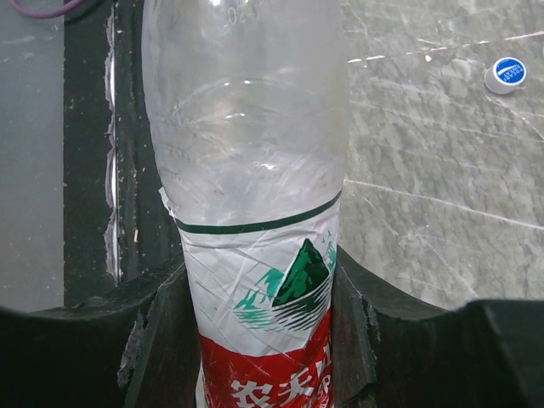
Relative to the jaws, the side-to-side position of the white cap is 21.2 centimetres to the right.
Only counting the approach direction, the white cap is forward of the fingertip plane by 20.3 centimetres.
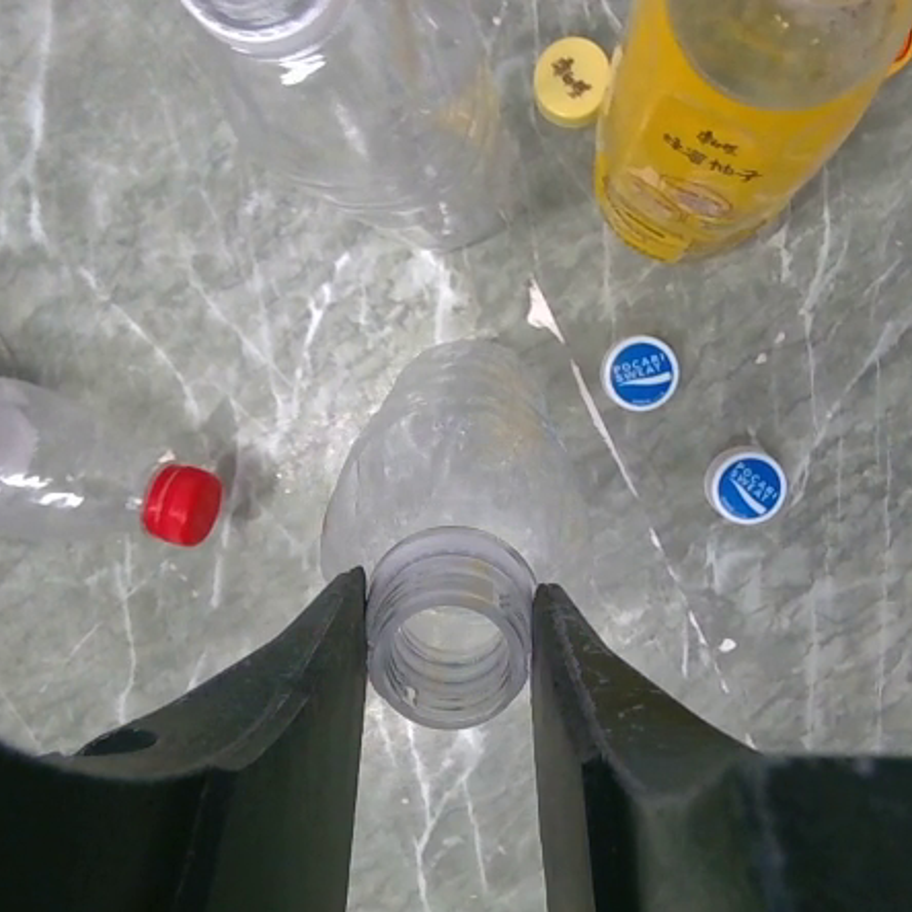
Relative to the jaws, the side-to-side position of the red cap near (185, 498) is 11.5 centimetres to the left.
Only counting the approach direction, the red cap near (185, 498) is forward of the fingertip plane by 11.7 centimetres.
